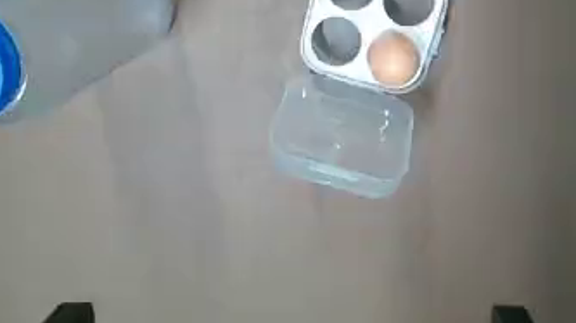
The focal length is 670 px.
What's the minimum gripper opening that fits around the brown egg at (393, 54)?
0.042 meters

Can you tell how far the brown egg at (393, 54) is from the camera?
0.517 meters

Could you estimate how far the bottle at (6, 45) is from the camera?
0.347 meters

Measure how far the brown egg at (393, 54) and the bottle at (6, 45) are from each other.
0.275 meters

